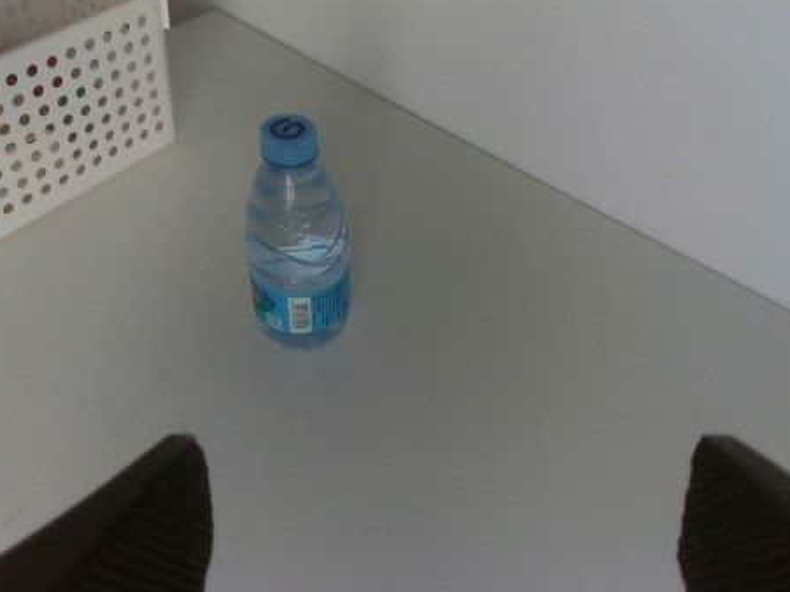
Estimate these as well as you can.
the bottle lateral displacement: left by 7.2 cm
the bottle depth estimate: 46.3 cm
